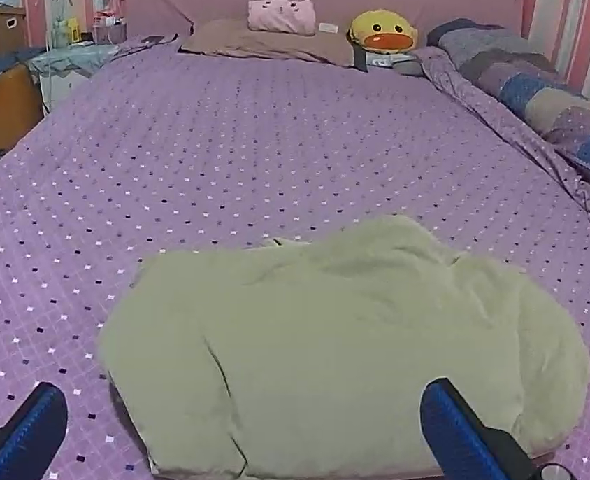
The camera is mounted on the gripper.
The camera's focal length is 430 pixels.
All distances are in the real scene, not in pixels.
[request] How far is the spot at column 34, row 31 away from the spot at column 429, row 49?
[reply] 199.9 cm
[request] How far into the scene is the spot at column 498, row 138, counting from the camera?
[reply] 123.1 cm
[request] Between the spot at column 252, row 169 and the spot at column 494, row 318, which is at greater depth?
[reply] the spot at column 252, row 169
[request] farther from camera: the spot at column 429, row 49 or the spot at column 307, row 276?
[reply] the spot at column 429, row 49
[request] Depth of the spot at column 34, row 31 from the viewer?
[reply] 183.4 cm
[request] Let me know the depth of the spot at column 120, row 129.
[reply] 95.7 cm
